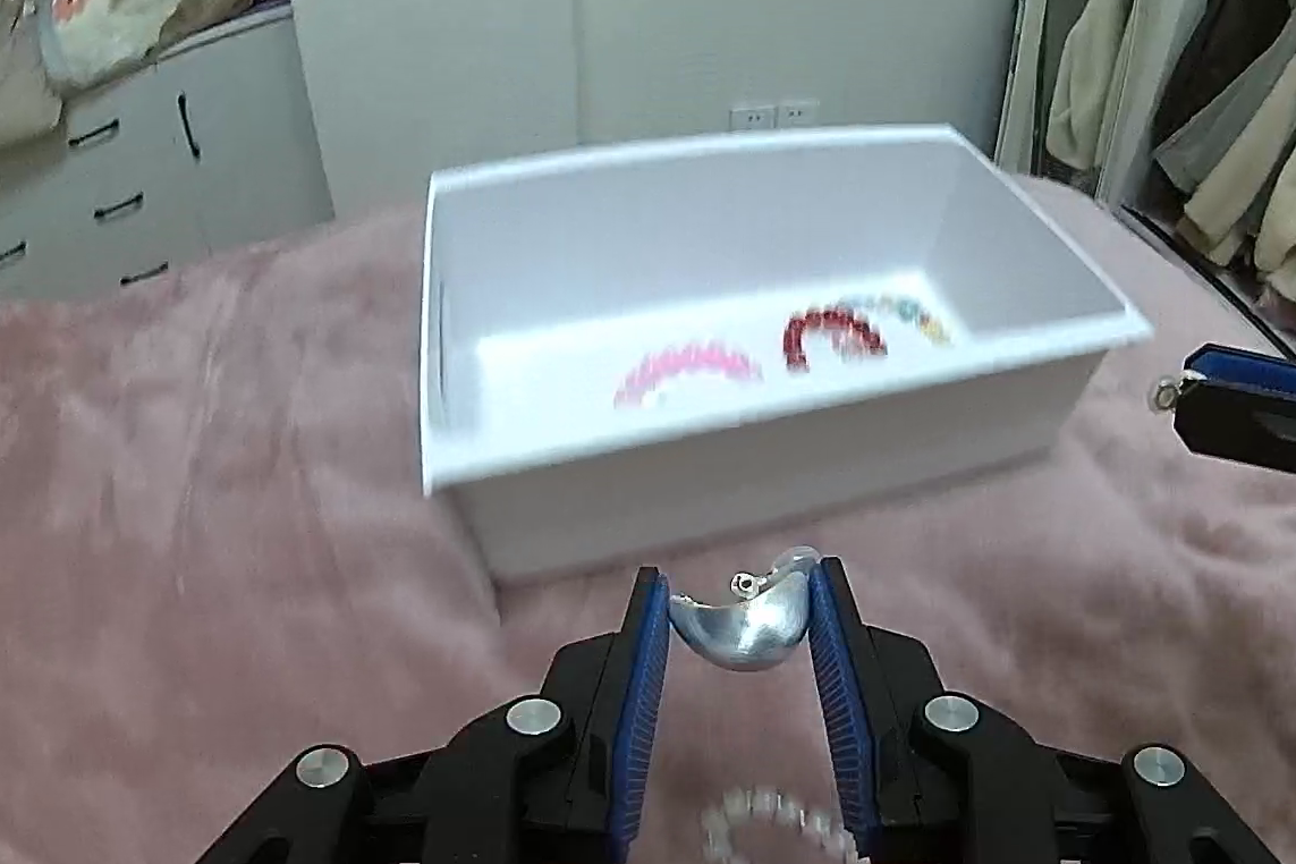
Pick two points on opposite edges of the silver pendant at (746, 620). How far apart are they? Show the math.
Actual size ~ 2.2 cm
Edge pixels: (687, 644), (809, 596)
Size in the image = sqrt((809 - 687)**2 + (644 - 596)**2) = 131 px
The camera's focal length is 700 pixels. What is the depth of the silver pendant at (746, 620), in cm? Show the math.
Depth = focal length * actual size / size in the image = 700 * 2.2 / 131 = 11.8 cm
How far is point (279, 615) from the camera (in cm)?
24.2
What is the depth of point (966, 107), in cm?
127.8
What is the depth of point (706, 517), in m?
0.27
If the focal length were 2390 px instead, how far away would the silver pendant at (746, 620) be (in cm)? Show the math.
Depth = focal length * actual size / size in the image = 2390 * 2.2 / 131 = 40.1 cm
